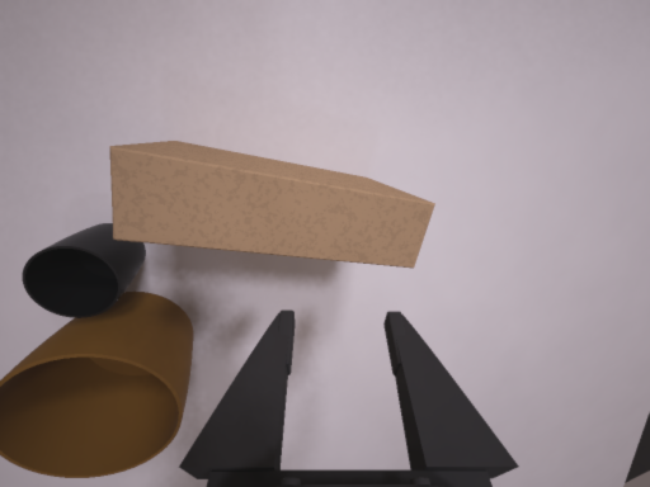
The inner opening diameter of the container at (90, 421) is 3.5 inches.
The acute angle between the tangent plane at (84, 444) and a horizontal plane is 87 degrees.
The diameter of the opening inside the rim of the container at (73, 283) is 1.6 inches.
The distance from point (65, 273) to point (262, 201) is 5.9 inches.
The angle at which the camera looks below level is 65 degrees.
